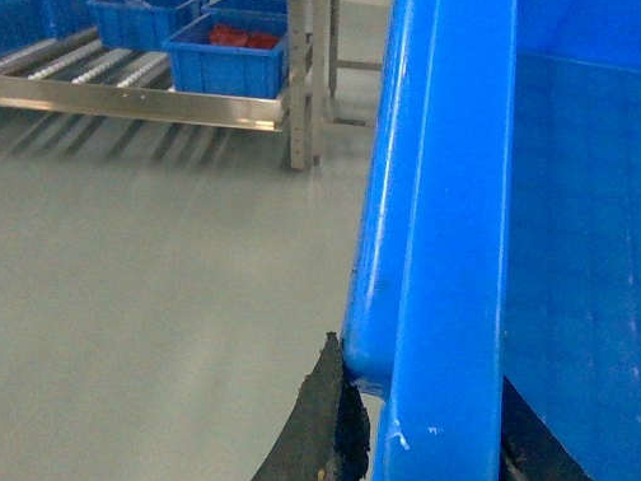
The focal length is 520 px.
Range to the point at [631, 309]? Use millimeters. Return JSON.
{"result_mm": 230}
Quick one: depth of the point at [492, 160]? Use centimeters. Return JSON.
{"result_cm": 8.0}
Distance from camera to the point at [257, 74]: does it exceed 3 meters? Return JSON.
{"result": false}
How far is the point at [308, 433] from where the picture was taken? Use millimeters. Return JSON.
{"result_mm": 74}
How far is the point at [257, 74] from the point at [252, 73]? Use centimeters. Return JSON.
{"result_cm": 1.4}
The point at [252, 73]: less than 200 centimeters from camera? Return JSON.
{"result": true}
